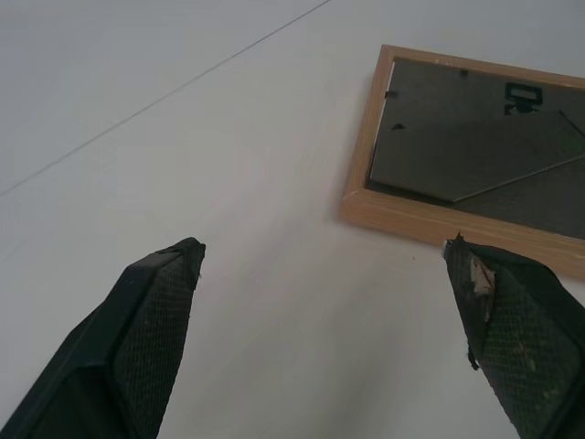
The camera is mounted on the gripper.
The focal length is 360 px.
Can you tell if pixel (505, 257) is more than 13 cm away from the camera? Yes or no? No.
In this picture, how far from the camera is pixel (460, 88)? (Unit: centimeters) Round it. Its depth is about 21 cm.
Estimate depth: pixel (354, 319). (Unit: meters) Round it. Around 0.16 m.
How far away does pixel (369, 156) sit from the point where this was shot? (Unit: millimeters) The camera is 186 mm from pixel (369, 156).
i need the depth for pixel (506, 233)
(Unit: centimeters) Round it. Estimated at 16 cm.
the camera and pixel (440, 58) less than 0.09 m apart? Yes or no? No.
